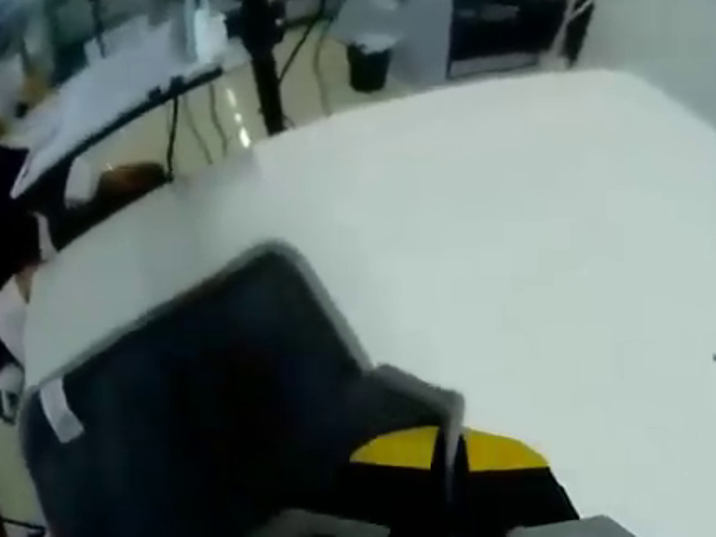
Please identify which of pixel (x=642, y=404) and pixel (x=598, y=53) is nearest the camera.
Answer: Pixel (x=642, y=404) is closer.
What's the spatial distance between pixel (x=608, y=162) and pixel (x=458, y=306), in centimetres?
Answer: I get 29.5 cm.
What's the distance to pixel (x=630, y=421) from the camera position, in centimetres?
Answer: Pixel (x=630, y=421) sits about 17.5 cm away.
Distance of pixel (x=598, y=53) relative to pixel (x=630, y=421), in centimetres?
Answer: About 260.8 cm, straight-line.
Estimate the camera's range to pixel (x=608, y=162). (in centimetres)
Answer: It's roughly 34.4 cm from the lens.
